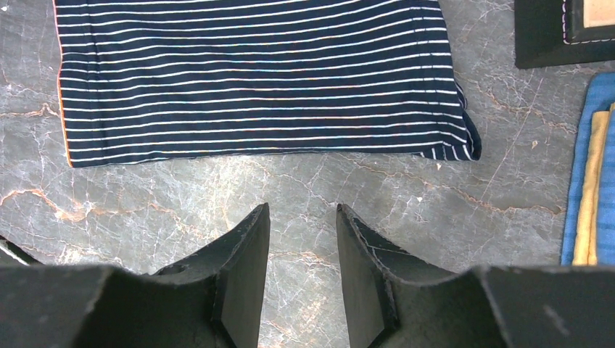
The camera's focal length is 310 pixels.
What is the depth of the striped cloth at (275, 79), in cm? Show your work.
Real size ≈ 26.4 cm
Edges: (59, 83), (453, 76)
Apparent size = √((453 − 59)² + (83 − 76)²) = 394 px
Distance = focal length × real size / apparent size = 310 × 26.4 / 394 = 20.8 cm
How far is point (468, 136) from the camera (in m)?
0.192
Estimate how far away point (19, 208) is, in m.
0.246
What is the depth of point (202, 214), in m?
0.224
